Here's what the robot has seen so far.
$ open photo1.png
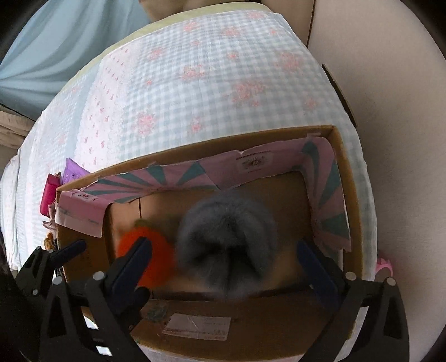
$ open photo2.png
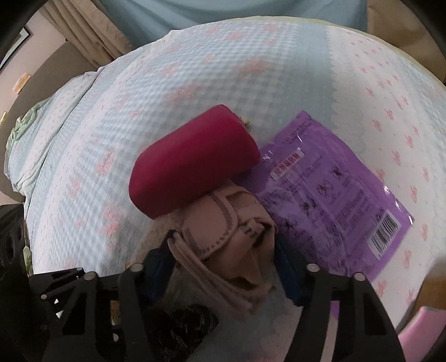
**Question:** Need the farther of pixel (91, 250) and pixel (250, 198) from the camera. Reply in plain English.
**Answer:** Of pixel (91, 250) and pixel (250, 198), the one with the larger depth is pixel (91, 250).

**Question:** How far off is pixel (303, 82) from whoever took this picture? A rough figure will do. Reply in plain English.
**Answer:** Looking through the camera, pixel (303, 82) is about 16 cm away.

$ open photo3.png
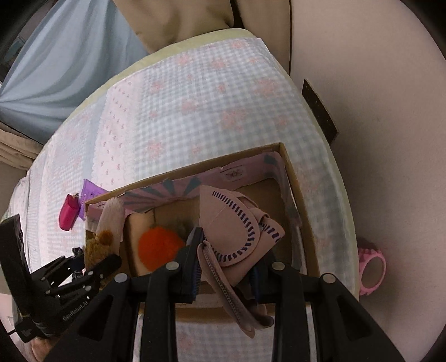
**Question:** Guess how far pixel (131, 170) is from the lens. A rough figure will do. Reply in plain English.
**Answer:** Seen from the camera, pixel (131, 170) lies at a depth of 34 cm.

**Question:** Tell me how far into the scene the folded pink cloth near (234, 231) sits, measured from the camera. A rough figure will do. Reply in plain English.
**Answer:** The folded pink cloth near (234, 231) lies at roughly 9 cm from the camera.

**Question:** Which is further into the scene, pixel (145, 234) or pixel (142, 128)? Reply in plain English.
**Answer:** In this photo, of pixel (145, 234) and pixel (142, 128), the more distant one is pixel (142, 128).

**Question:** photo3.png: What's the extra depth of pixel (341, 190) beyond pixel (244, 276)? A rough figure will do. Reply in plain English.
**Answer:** The front-to-back separation from pixel (244, 276) back to pixel (341, 190) is 15 cm.

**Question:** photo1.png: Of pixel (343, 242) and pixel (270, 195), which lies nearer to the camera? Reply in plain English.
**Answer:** When pixel (343, 242) and pixel (270, 195) are compared by distance to the camera, the closer is pixel (343, 242).

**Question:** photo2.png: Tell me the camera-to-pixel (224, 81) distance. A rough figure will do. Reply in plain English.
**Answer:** Pixel (224, 81) appears at a camera distance of 20 cm.

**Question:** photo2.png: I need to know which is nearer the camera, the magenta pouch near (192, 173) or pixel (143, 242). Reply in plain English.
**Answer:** In the comparison between the magenta pouch near (192, 173) and pixel (143, 242), the closer to the camera is the magenta pouch near (192, 173).

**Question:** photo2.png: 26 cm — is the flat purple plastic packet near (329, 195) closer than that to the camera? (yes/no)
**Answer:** Yes.

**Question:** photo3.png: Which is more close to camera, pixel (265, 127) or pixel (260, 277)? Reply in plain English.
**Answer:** Checking pixel (265, 127) against pixel (260, 277), the one with less depth is pixel (260, 277).

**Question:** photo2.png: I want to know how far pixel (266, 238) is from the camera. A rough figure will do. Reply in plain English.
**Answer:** Looking through the camera, pixel (266, 238) is about 10 cm away.

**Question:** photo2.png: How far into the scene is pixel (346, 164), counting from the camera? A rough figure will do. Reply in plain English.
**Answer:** The camera is separated from pixel (346, 164) by 12 cm.

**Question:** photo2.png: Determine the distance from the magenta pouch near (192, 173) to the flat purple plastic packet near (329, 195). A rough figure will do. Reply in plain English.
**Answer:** The vector from the magenta pouch near (192, 173) to the flat purple plastic packet near (329, 195) has a length of 10 cm.

